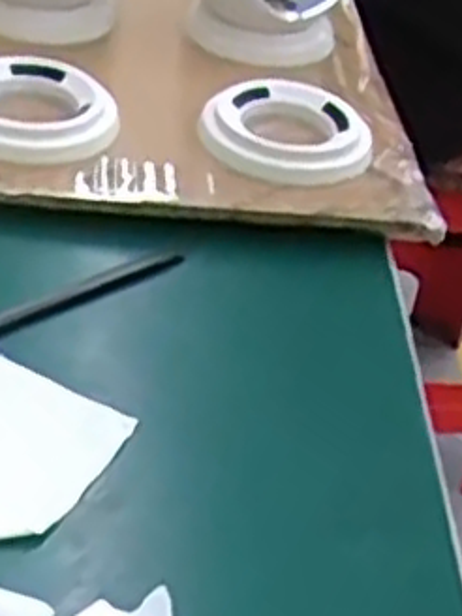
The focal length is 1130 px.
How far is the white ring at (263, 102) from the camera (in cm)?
47.5
